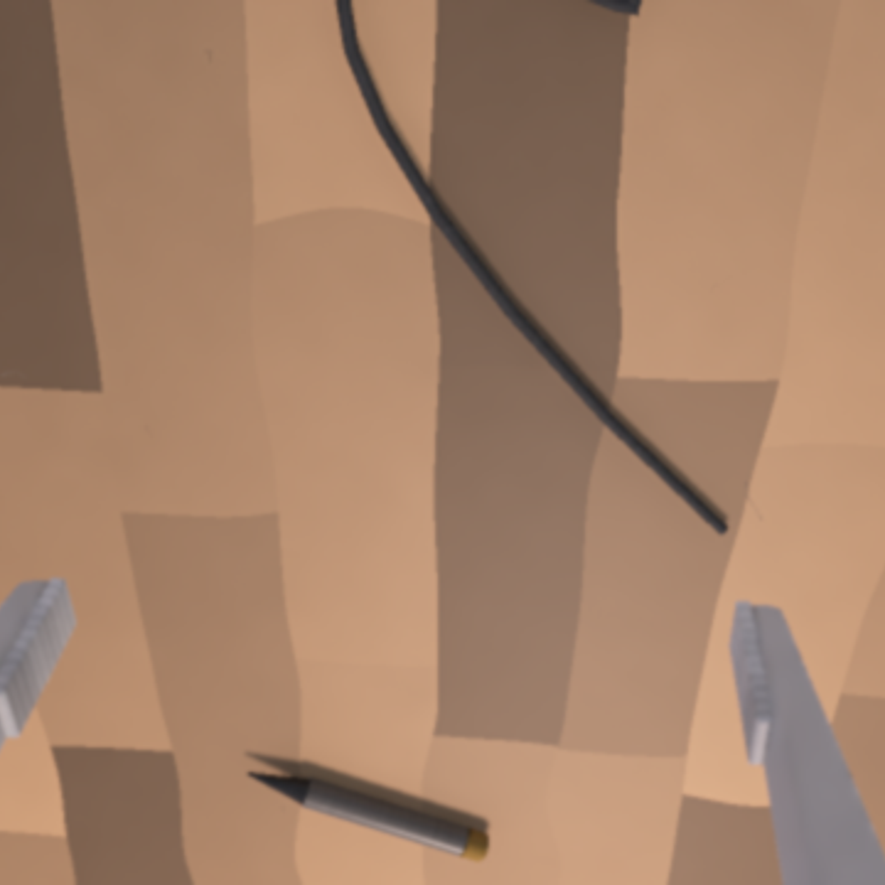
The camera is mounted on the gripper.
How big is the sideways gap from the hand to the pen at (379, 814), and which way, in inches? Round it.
left 2 inches
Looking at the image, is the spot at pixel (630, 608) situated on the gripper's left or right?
right
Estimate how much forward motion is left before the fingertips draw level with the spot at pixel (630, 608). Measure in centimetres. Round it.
20 centimetres
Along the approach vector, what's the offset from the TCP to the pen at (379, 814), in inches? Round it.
7 inches
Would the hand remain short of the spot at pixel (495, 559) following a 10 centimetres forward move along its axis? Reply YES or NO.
YES
